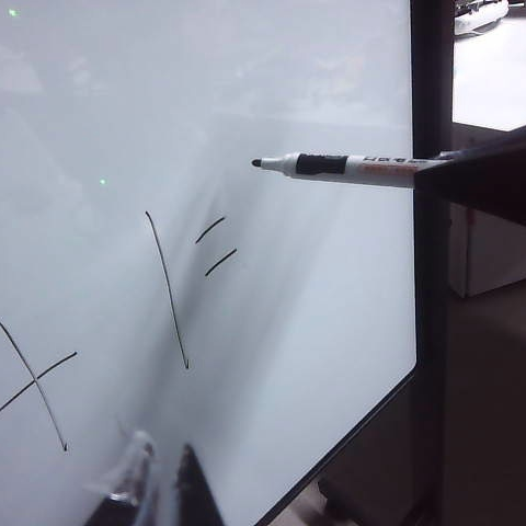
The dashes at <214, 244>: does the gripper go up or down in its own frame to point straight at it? You'd move down.
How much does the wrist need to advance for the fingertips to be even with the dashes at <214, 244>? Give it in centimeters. Around 23.7 centimeters to go.
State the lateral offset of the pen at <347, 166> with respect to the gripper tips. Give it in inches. 3.1 inches to the right, roughly.
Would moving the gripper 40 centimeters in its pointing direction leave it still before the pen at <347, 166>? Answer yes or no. no
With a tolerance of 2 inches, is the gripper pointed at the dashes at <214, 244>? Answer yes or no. no
